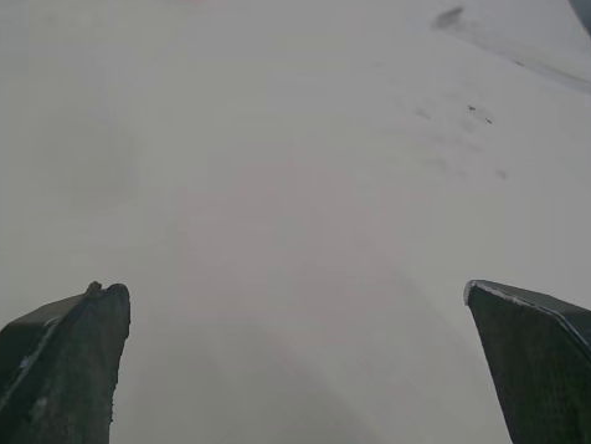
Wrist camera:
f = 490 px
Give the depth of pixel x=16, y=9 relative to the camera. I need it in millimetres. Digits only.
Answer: 209
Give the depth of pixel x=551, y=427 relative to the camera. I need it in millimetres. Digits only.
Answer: 72
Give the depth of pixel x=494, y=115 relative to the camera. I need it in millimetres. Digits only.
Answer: 284
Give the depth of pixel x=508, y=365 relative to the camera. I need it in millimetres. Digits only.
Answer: 86
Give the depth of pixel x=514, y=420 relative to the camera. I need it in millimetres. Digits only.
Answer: 83
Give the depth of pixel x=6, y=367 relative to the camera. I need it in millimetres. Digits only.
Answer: 58
